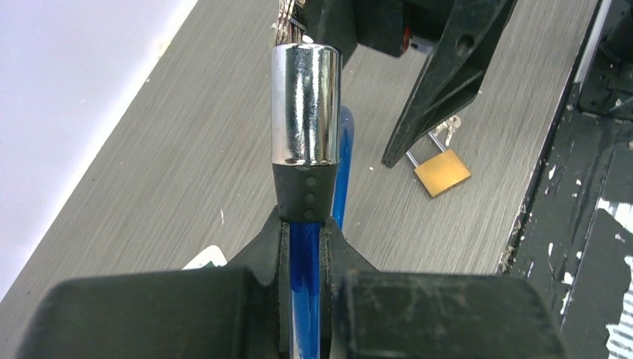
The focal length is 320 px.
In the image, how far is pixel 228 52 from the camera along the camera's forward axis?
24.41 inches

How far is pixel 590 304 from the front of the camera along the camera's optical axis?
0.338 m

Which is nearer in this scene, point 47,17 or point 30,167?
point 47,17

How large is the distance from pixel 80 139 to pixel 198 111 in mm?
244

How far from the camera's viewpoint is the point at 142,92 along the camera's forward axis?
65.2 centimetres

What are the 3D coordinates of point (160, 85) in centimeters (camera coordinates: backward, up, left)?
(-64.3, 19.0, 31.2)

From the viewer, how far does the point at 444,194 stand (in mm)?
421

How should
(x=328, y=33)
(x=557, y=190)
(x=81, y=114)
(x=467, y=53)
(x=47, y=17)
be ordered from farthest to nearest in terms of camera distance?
(x=81, y=114), (x=47, y=17), (x=557, y=190), (x=328, y=33), (x=467, y=53)

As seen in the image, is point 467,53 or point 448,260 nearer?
point 467,53

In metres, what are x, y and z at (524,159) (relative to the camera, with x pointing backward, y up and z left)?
(-0.407, 0.026, -0.264)

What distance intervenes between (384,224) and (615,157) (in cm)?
28.0

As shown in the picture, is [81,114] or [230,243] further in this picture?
[81,114]

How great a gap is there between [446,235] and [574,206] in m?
0.148

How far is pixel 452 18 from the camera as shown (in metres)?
0.156

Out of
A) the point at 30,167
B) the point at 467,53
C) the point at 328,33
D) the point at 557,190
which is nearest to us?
the point at 467,53

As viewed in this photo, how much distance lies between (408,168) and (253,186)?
23.6 centimetres

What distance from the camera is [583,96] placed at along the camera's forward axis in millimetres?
405

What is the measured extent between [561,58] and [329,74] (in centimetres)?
48.6

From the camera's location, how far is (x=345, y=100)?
0.510 meters

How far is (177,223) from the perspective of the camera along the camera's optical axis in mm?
524

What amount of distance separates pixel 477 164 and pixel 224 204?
0.372m

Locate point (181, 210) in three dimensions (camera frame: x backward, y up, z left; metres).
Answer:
(-0.530, -0.050, 0.223)

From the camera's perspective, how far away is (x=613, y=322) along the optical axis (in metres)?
0.329
